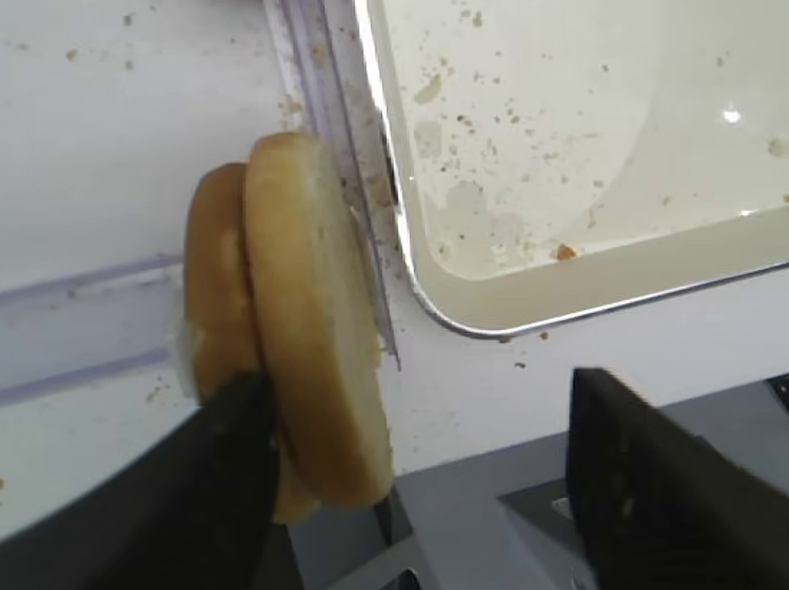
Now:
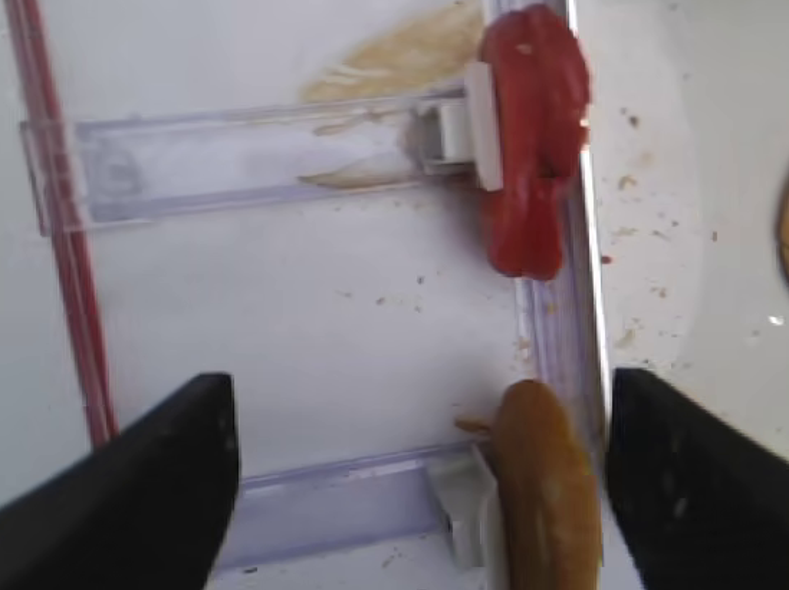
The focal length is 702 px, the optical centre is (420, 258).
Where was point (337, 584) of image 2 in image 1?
[93, 424]
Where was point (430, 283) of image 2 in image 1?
[142, 23]
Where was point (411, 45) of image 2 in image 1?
out of view
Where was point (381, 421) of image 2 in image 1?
[109, 220]
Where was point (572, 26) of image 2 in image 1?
out of view
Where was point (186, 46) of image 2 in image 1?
out of view
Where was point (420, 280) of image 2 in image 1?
[127, 20]
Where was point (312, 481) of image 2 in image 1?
[28, 303]
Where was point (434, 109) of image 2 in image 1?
out of view
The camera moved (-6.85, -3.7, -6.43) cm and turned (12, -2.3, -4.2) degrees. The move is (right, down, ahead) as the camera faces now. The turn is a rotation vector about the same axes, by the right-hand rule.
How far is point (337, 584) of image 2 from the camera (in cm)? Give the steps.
In image 1: (93, 424)
Lens distortion: small
With the camera's turn undone = (93, 424) rotated by (-12, 2.3, 4.2) degrees = (88, 559)
Disparity in x = 88 − 337 = -249 px
Pixels from centre = 88 − 420 = -332 px
Depth = (focal length × move right − pixels from centre × move ahead) / disparity = (702 × (-6.85) − (-332) × (-6.43)) / (-249) = (-4808.7 − 2134.76) / (-249) = -6943.46 / (-249) = 27.9 cm
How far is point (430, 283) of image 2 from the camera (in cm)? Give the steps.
In image 1: (142, 23)
Lens distortion: small
With the camera's turn undone = (142, 23) rotated by (-12, 2.3, 4.2) degrees = (198, 163)
Disparity in x = 198 − 430 = -232 px
Pixels from centre = 198 − 420 = -222 px
Depth = (focal length × move right − pixels from centre × move ahead) / disparity = (702 × (-6.85) − (-222) × (-6.43)) / (-232) = (-4808.7 − 1427.46) / (-232) = -6236.16 / (-232) = 26.9 cm
